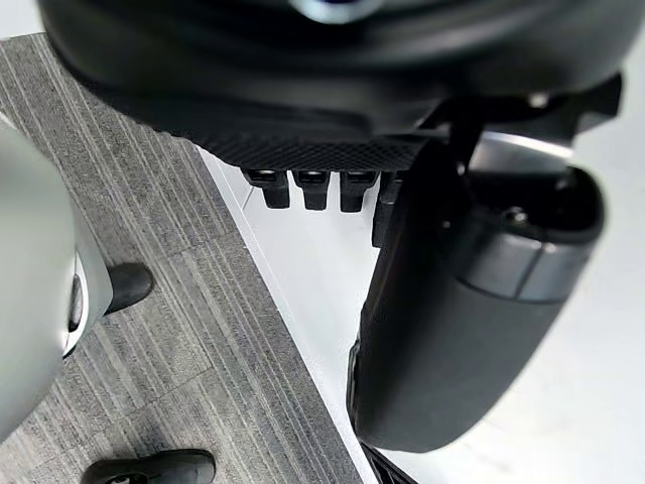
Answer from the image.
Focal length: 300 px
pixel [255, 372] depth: 569 mm.
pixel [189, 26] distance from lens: 37 mm.
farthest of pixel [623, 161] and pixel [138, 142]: Pixel [138, 142].
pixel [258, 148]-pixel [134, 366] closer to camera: Pixel [258, 148].
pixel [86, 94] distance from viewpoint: 507 mm.
